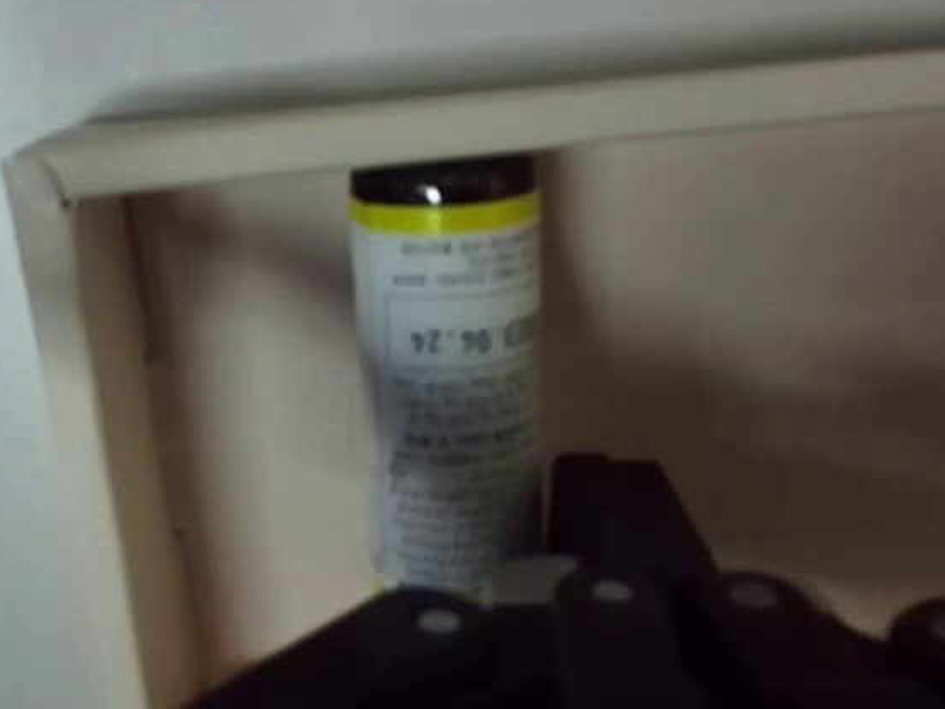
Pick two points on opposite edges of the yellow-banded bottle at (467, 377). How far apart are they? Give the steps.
True size ≈ 2.2 cm
Edge pixels: (363, 377), (538, 377)
Size in the image = 538 − 363 = 175 px
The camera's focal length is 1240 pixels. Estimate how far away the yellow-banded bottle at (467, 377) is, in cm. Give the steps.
Depth = focal length × true size / size in the image = 1240 × 2.2 / 175 = 15.6 cm
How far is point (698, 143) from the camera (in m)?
0.168
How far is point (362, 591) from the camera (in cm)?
19.0
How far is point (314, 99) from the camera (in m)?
0.169
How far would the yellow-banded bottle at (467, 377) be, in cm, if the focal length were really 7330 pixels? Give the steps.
Depth = focal length × true size / size in the image = 7330 × 2.2 / 175 = 92.1 cm
